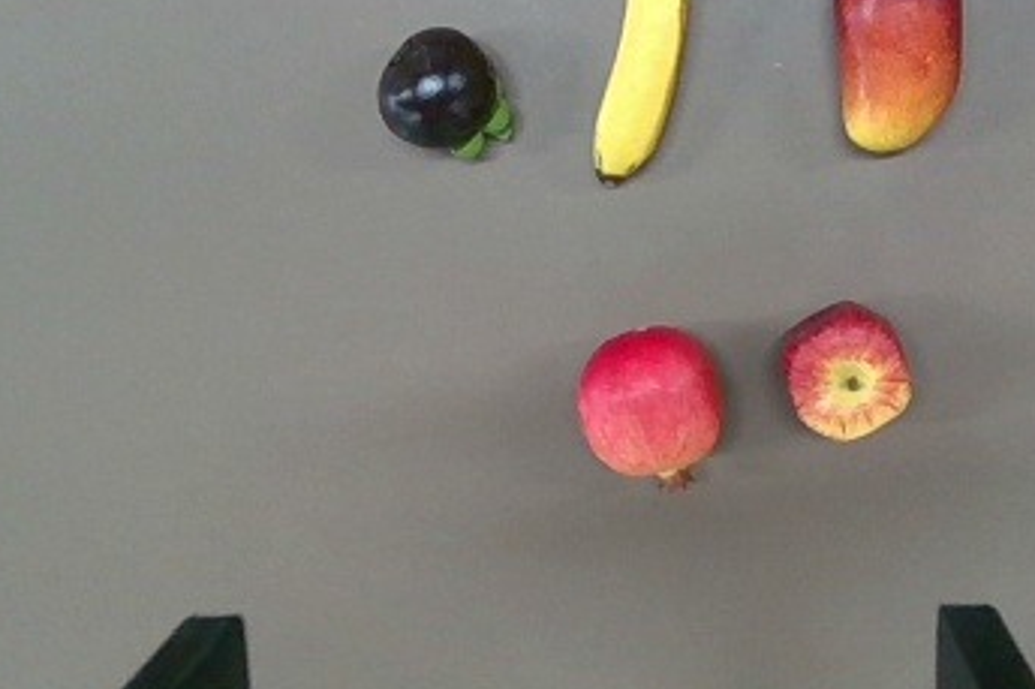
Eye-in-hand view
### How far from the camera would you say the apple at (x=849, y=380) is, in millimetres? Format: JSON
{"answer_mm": 583}

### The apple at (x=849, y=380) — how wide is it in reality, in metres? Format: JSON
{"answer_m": 0.060}

